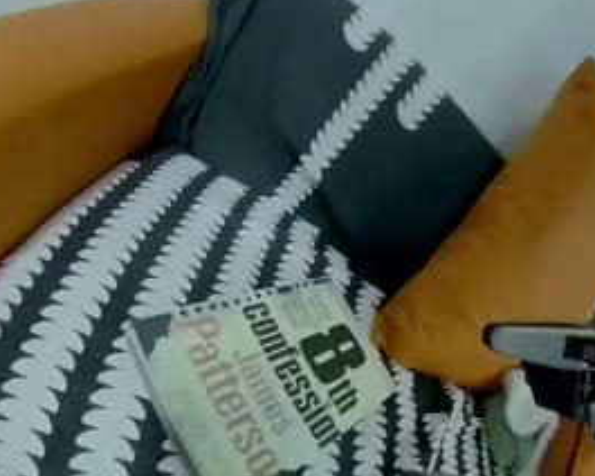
**Question:** How far from the camera would you say the surface at column 257, row 97 is? In cm, please.
**Answer:** approximately 49 centimeters

**Question:** If I drew a straight line from the orange pillow at column 526, row 245 to the patterned cushion at column 77, row 380, how long would it be? In cm, please.
**Answer:** approximately 50 centimeters

**Question:** Determine whether the patterned cushion at column 77, row 380 is located at a distance greater than 60 centimeters from the camera. Yes or no?
**Answer:** no

**Question:** So how much further back is the surface at column 472, row 472 than the book at column 261, row 380, then? In cm, please.
**Answer:** approximately 11 centimeters

**Question:** What's the range from the camera to the orange pillow at column 526, row 245? In cm, please.
**Answer:** approximately 38 centimeters

**Question:** whats closer to the camera the surface at column 120, row 203 or the surface at column 416, row 77
**Answer:** the surface at column 120, row 203

**Question:** What distance is the surface at column 533, row 180 from the camera at? In cm, please.
**Answer:** approximately 38 centimeters

